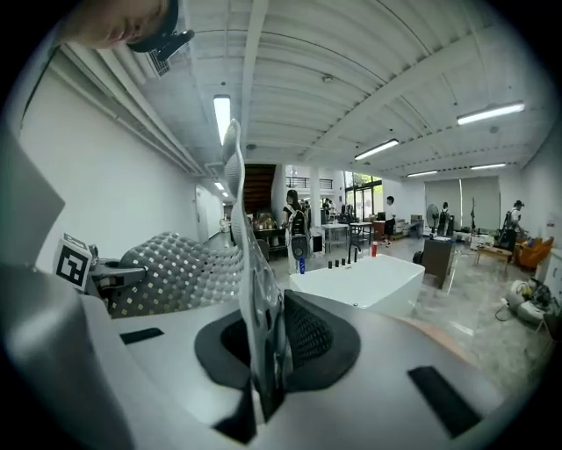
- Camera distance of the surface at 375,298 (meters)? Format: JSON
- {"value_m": 0.825}
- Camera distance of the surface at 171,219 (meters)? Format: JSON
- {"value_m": 2.344}
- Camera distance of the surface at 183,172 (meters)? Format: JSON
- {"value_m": 2.877}
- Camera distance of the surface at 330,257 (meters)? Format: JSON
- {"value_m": 3.262}
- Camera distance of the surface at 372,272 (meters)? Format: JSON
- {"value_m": 1.221}
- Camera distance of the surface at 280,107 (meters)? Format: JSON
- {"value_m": 1.594}
